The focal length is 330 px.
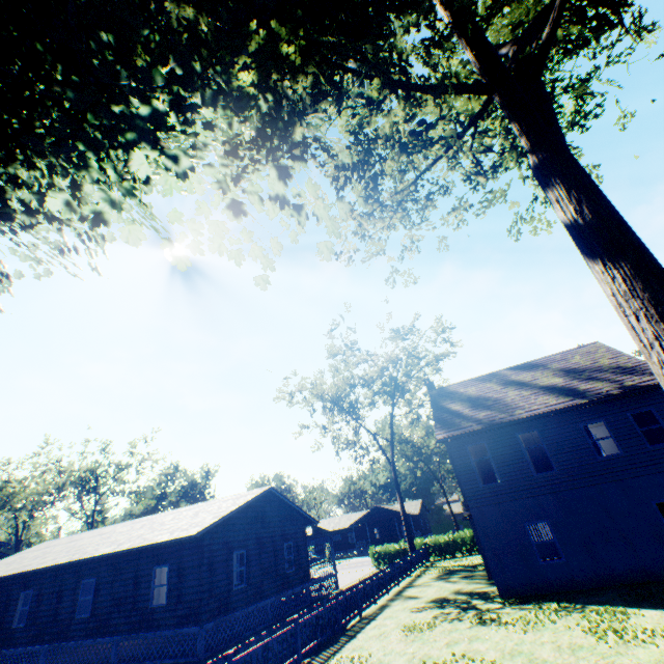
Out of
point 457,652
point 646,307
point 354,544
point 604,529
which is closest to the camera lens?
point 646,307

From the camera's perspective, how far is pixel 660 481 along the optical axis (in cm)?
1395

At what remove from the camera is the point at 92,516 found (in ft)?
161

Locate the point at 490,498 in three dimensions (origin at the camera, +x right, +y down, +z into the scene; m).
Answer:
(7.66, 8.06, 16.08)

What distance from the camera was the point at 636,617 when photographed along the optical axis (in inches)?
385

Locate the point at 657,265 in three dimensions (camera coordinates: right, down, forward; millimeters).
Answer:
(2981, -613, 3043)

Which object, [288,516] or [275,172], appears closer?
[275,172]

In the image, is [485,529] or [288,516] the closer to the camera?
[485,529]

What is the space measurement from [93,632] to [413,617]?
1533 cm

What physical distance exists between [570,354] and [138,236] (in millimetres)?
24280

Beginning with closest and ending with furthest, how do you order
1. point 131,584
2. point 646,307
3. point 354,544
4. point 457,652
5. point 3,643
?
point 646,307 < point 457,652 < point 131,584 < point 3,643 < point 354,544

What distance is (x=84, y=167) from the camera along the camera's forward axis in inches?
264

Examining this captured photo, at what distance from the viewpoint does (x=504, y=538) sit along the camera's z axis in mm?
15219

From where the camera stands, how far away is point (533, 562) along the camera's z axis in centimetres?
1448

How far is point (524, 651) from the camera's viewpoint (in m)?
8.98

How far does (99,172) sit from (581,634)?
16892 millimetres

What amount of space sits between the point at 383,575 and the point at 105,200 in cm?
2341

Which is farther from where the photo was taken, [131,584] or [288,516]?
[288,516]

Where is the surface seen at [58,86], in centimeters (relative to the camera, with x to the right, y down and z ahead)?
(-523, -469, 635)

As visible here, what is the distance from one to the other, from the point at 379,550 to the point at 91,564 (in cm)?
2579

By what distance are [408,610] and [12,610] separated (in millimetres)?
21940

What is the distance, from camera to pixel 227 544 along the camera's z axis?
1698cm

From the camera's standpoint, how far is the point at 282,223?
9.88 m
